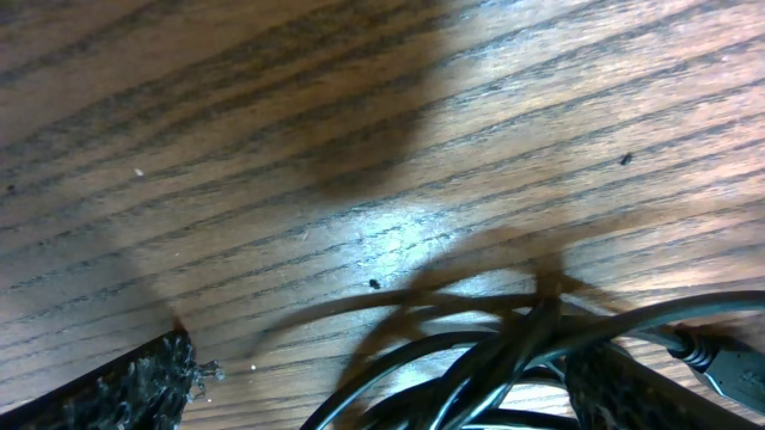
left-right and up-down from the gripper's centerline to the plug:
3.8 in to the right, then 0.5 in down
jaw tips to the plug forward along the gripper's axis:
0.3 in
